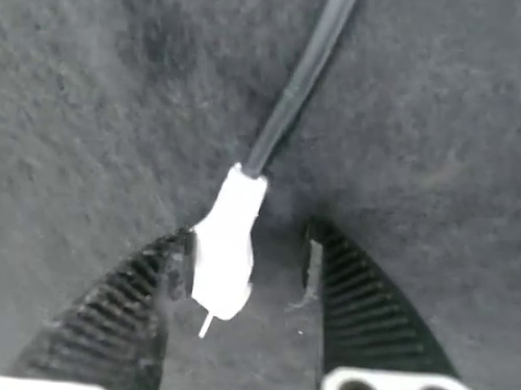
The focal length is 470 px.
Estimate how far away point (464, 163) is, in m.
0.10
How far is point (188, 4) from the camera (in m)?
0.09
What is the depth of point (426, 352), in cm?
8.5
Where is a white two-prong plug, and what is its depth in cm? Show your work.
Position in the image: (224, 255)
Edges: (196, 247), (252, 256)
Span in the image = √((252 - 196)² + (256 - 247)²) = 57 px
Physical span ≈ 1.5 cm
Depth = focal length · physical span / span in the image = 470 · 1.5 / 57 = 12.4 cm
